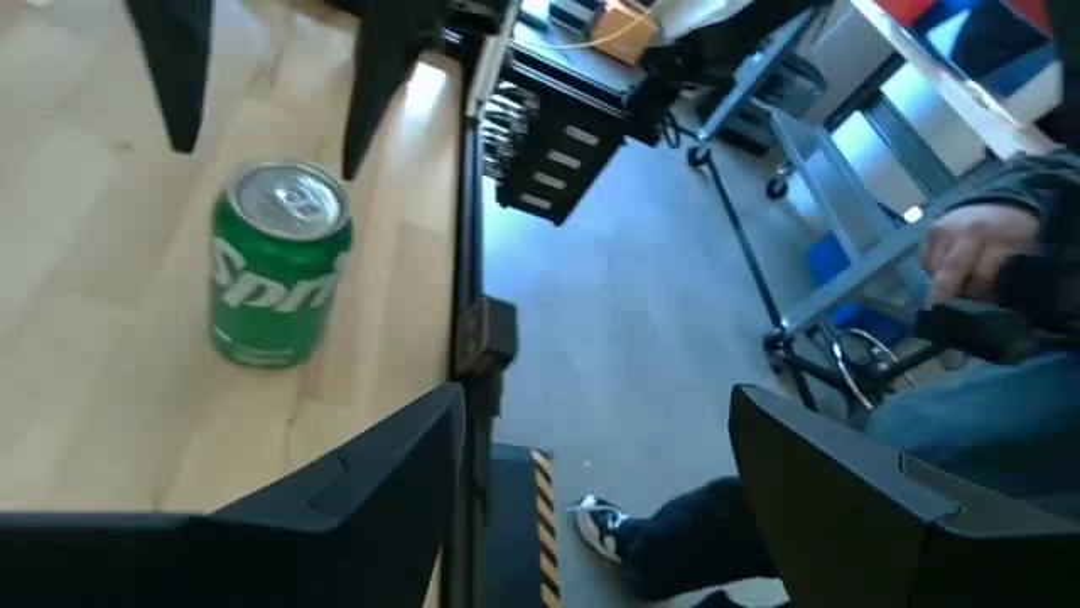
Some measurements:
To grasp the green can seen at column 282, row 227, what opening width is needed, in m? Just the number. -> 0.059
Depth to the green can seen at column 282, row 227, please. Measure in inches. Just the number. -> 9.7
